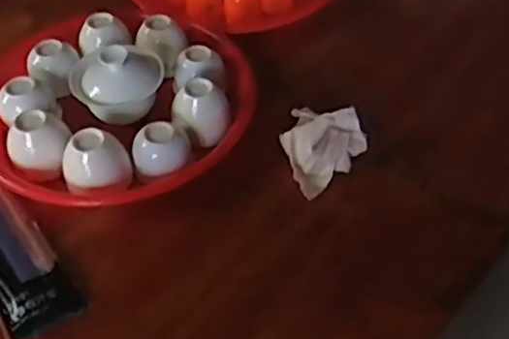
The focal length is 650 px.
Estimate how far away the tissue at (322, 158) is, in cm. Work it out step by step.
Edge pixels: (308, 108), (308, 200)
Real size ≈ 8.3 cm
Apparent size = 200 − 108 = 92 px
Distance from the camera = focal length × real size / apparent size = 650 × 8.3 / 92 = 58.6 cm
